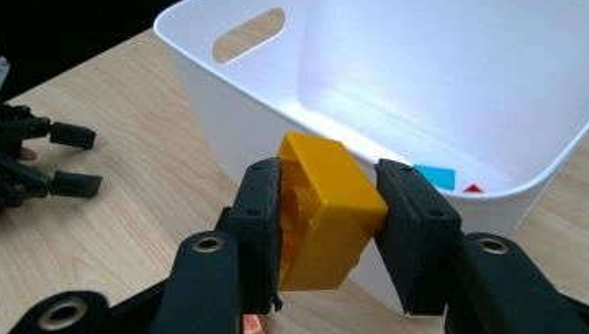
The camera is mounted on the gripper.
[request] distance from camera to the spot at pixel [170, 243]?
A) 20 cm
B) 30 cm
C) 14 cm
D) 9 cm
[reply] B
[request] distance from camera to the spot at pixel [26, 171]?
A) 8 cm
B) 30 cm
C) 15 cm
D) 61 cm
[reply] B
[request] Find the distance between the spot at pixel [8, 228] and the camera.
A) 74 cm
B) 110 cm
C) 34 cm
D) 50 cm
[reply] C
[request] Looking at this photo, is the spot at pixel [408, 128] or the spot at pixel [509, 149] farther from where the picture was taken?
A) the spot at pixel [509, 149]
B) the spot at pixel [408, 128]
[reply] B
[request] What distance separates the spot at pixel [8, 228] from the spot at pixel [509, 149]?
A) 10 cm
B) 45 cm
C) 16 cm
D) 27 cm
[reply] B
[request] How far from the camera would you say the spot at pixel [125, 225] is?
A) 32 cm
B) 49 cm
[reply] A
